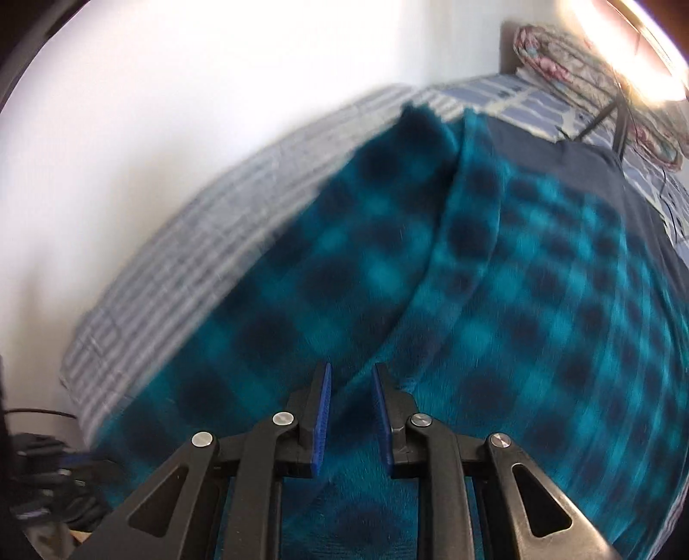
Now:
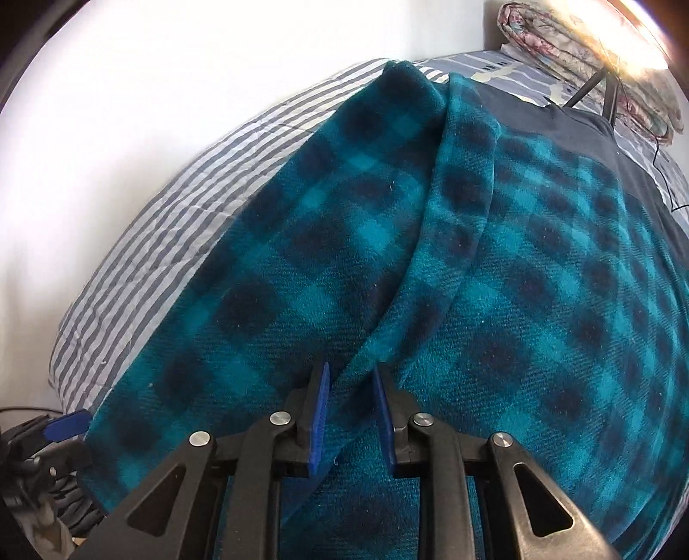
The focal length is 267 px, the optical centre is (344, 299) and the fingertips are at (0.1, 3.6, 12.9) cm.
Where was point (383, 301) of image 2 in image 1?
[388, 329]
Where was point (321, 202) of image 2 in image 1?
[336, 243]
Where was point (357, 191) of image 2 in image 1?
[370, 233]
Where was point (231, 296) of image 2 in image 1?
[250, 322]
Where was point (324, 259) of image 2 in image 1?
[336, 296]
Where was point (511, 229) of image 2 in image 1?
[511, 274]
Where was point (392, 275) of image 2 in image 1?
[398, 309]
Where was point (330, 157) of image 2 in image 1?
[347, 199]
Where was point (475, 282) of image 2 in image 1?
[472, 324]
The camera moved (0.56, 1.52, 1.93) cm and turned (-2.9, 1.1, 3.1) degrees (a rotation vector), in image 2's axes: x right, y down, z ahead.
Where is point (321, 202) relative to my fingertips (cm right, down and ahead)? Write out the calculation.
Same point in image 1: (336, 243)
Lens distortion: too large to triangulate
Depth by eye: about 17.6 cm
Right of the camera: about -1.6 cm
Down from the camera: about -6.7 cm
From the fingertips = (right, down, depth) - fingertips = (-1.6, -6.7, 17.6) - (0.1, 3.6, 12.9) = (-1.7, -10.3, 4.7) cm
Between the fingers? no
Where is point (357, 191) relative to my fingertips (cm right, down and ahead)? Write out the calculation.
Same point in image 1: (370, 233)
Lens distortion: too large to triangulate
Depth by eye: about 17.7 cm
Right of the camera: about 0.9 cm
Down from the camera: about -7.6 cm
From the fingertips = (right, down, depth) - fingertips = (0.9, -7.6, 17.7) - (0.1, 3.6, 12.9) = (0.8, -11.2, 4.8) cm
Between the fingers? no
